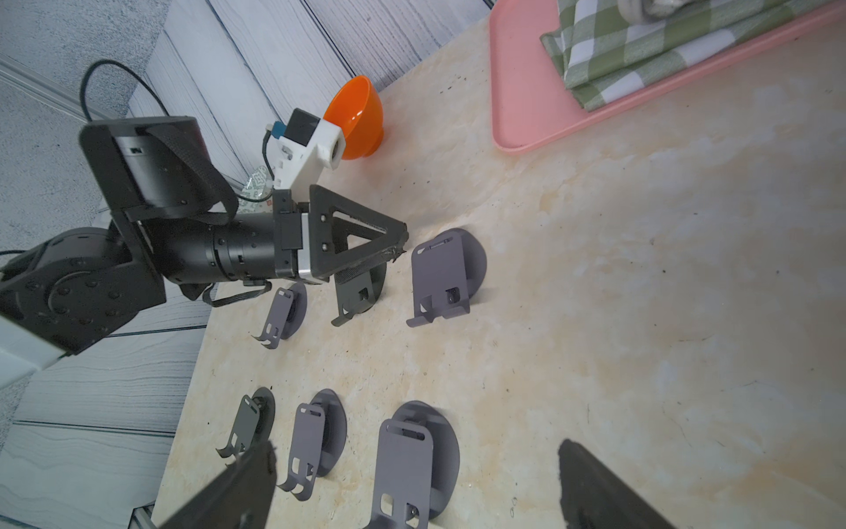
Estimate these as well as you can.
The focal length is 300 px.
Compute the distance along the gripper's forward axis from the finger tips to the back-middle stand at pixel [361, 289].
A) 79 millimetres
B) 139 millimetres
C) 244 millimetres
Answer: C
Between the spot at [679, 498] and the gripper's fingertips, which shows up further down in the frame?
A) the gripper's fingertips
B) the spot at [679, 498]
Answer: B
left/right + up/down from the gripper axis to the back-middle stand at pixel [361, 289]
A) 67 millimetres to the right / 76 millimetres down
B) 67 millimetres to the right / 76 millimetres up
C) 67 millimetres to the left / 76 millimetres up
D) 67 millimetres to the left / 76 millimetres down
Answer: D
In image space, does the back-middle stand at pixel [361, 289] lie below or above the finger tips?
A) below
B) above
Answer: B
